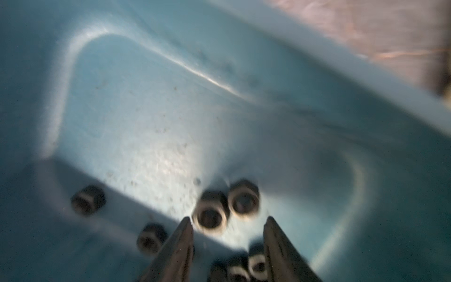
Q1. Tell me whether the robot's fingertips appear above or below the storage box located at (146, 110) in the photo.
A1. below

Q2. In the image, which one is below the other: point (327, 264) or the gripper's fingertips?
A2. point (327, 264)

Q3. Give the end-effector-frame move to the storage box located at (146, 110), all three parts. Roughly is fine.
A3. left 5 cm, up 6 cm and forward 4 cm

